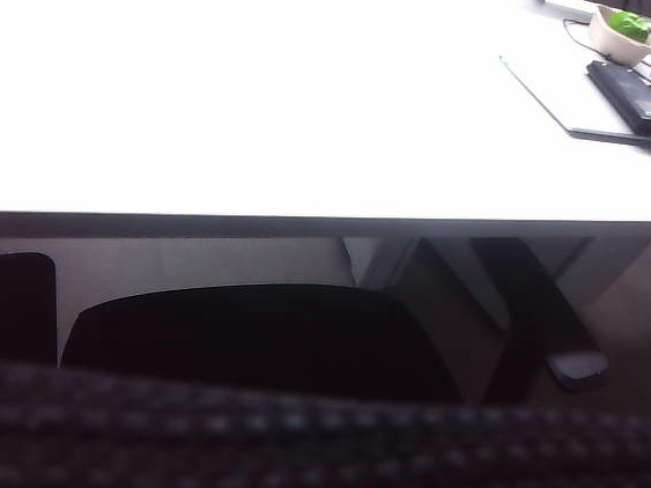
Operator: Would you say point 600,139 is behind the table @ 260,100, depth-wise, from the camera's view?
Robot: Yes.
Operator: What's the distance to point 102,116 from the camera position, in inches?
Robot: 17in.
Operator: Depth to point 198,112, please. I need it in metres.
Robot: 0.48m.
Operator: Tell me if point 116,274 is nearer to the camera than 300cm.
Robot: Yes.
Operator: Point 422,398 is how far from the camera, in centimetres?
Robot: 69cm.
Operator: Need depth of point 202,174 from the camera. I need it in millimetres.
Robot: 421mm.
